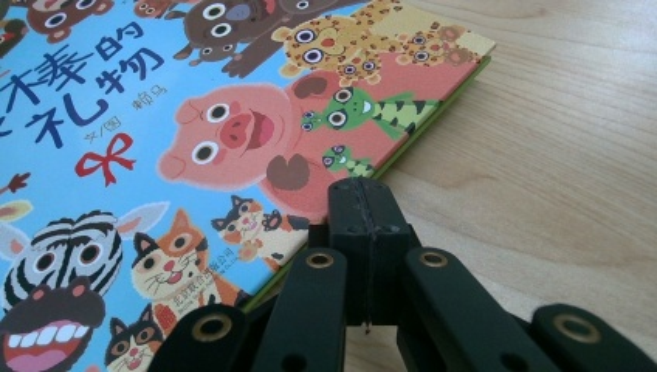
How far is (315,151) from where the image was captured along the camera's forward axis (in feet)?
0.329

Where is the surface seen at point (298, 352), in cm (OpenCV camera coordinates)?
(-0.4, 2.3, 4.6)

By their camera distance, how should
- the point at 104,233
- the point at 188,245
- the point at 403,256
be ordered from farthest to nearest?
1. the point at 104,233
2. the point at 188,245
3. the point at 403,256

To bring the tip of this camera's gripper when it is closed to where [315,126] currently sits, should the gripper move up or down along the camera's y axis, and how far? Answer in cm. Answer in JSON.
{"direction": "up", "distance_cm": 2.8}

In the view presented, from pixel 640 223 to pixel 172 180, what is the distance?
0.488 ft

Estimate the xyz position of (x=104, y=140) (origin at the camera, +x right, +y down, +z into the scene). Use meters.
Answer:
(-0.090, -0.018, 0.135)

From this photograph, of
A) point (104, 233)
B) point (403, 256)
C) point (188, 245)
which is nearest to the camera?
point (403, 256)

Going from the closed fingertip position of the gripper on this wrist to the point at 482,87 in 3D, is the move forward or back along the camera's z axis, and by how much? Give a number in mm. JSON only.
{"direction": "forward", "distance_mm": 32}

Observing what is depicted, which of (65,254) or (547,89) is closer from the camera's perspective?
(65,254)

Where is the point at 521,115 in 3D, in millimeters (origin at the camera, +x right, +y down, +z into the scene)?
(78, -28, 135)

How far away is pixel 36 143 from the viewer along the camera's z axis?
0.460 feet

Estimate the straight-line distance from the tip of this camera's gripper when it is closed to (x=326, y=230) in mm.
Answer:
30

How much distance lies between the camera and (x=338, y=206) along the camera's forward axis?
0.081 metres

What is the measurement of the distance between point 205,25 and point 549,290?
0.177 m

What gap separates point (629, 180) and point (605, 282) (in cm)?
4.0

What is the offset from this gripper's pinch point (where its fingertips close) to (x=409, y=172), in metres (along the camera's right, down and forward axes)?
(0.023, -0.012, 0.018)

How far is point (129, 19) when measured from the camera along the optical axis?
0.173 metres

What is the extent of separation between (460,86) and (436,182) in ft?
0.124

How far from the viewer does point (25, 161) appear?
136mm

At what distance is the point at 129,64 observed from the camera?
156 mm

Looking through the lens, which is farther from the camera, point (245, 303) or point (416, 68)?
point (416, 68)

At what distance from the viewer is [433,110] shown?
0.122m

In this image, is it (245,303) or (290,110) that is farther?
(290,110)

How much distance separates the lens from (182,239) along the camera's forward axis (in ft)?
0.307

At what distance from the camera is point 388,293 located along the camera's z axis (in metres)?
0.074

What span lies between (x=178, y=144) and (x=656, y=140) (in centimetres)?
16.9
